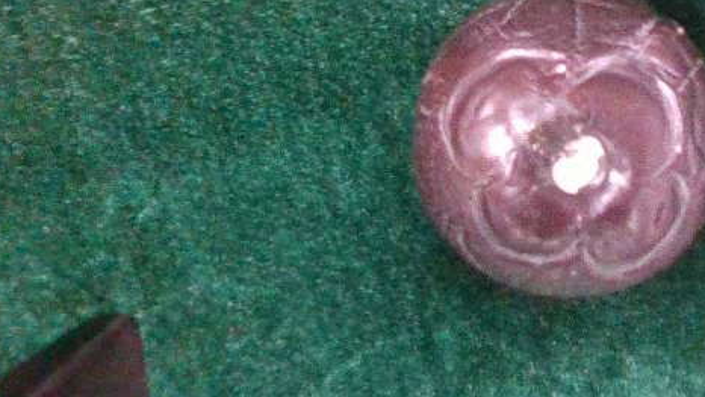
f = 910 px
Operator: Please report the distance between the fingertips and the ball at column 571, row 143.
Robot: approximately 4.4 centimetres
